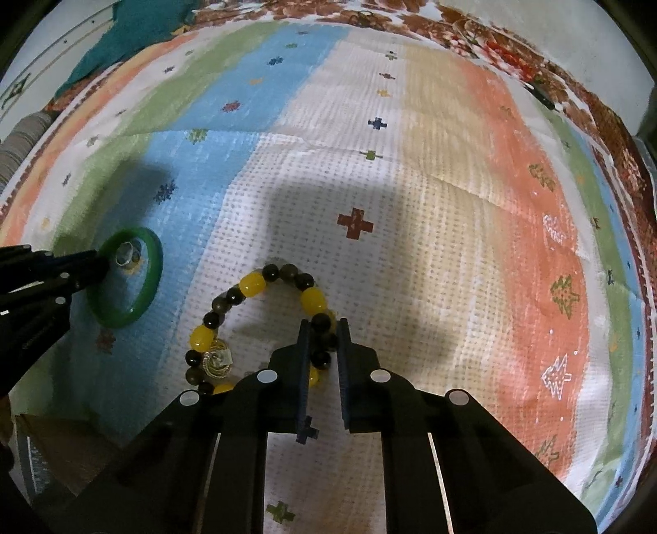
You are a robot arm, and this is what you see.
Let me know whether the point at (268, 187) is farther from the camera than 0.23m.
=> No.
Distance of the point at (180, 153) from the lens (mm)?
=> 167
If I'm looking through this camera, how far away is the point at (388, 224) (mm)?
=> 145
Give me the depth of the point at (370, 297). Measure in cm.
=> 13.1
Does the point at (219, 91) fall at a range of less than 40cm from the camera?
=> Yes.
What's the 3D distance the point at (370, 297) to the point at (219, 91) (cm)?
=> 26.1
